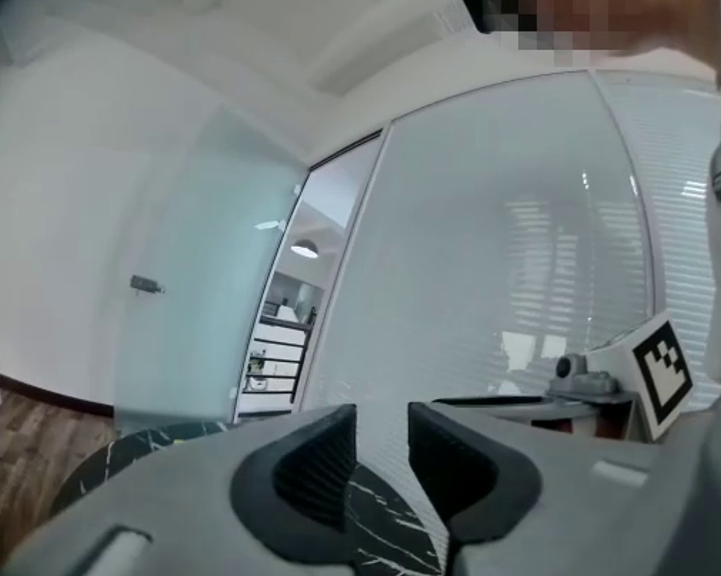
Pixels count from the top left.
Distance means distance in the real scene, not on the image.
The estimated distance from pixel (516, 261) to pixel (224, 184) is 1.78 m.
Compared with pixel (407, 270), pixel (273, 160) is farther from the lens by 0.88 m.
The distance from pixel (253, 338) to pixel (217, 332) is 0.28 m.
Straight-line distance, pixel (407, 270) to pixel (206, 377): 1.64 m.
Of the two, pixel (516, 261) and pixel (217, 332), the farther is pixel (217, 332).
